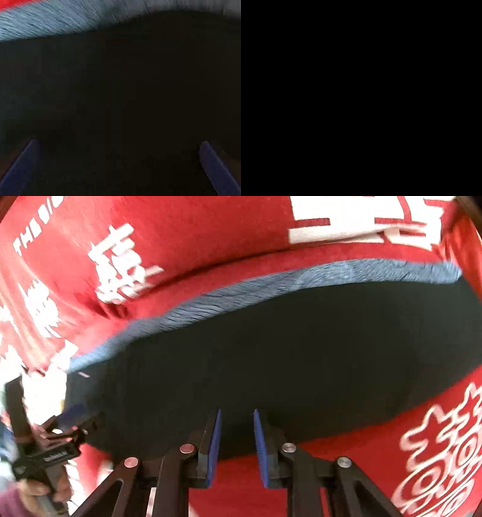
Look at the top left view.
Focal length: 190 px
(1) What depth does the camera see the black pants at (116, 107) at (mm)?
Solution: 129mm.
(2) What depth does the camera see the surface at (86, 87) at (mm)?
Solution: 132mm.
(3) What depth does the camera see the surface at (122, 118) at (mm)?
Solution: 127mm.
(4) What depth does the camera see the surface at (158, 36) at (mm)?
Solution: 140mm.
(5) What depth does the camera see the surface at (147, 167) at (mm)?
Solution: 118mm.
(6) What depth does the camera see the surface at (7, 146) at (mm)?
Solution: 121mm.
